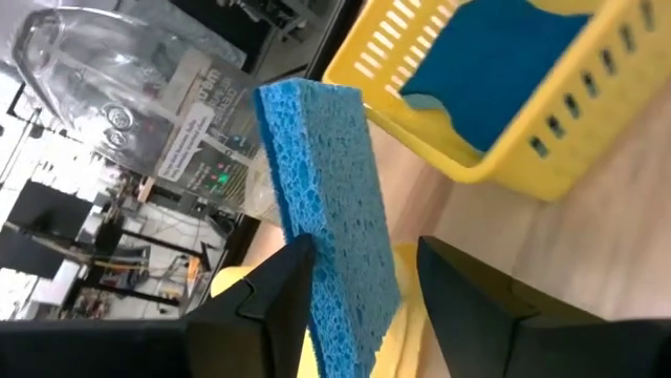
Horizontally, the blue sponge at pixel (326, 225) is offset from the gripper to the left.
